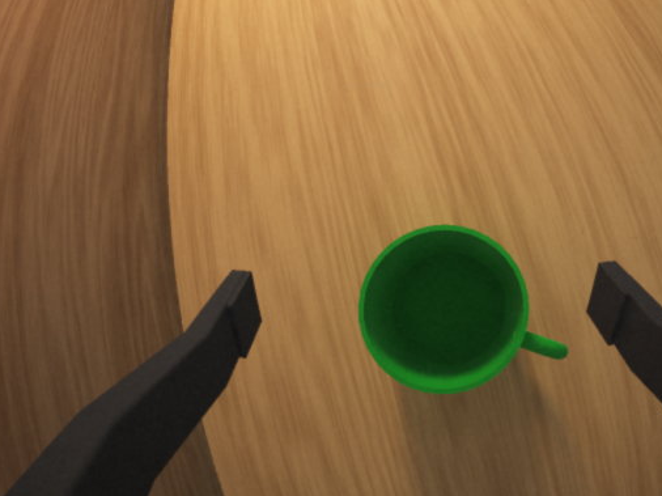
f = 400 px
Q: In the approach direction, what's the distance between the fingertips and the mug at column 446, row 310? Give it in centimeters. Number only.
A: 14.9
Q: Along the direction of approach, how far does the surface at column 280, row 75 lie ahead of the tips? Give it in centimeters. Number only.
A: 30.4
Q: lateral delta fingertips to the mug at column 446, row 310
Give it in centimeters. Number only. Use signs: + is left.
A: -3.1
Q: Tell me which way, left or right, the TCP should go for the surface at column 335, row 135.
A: left
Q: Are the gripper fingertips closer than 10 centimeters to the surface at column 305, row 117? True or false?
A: false
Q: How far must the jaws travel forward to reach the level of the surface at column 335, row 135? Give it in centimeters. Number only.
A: 25.3
